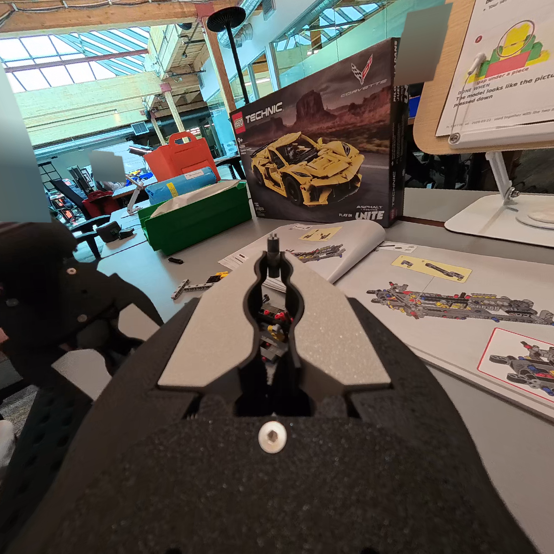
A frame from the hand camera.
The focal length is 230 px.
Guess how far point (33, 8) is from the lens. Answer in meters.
Approx. 3.24 m.

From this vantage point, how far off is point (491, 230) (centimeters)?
Approx. 34 cm.

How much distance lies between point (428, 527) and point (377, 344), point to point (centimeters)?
Approx. 4 cm.

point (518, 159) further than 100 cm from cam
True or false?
True.

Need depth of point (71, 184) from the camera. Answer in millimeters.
Approx. 3369 mm.

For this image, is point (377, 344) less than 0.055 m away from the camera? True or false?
False.

